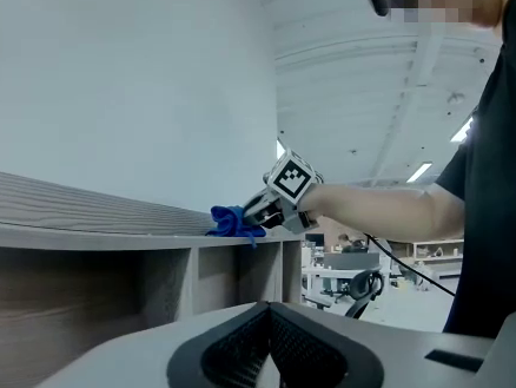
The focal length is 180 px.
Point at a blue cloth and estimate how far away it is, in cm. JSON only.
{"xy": [227, 218], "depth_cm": 33.5}
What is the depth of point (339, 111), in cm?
207.4
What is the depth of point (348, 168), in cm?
378.1
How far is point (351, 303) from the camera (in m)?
2.93
